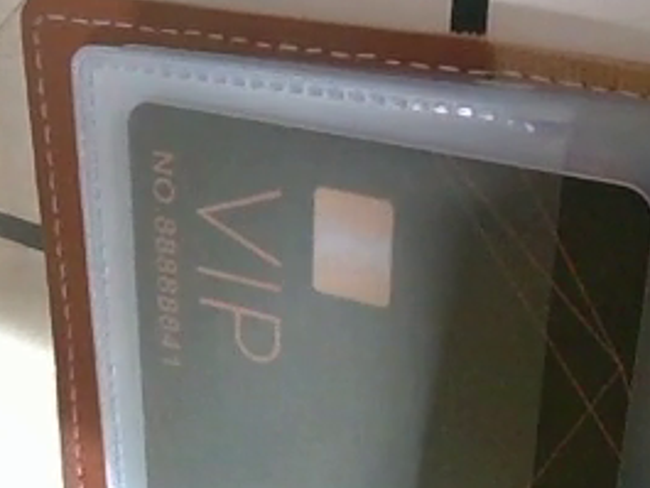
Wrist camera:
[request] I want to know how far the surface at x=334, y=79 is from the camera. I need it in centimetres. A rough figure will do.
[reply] About 9 cm
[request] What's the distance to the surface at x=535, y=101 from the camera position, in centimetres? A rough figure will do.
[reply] About 8 cm
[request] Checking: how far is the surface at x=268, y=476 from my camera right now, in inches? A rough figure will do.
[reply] About 4 in
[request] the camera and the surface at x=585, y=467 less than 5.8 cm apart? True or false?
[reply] False
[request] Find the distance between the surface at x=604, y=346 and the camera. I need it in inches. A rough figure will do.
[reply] About 3 in
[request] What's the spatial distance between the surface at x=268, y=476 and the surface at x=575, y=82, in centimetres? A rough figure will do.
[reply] About 6 cm
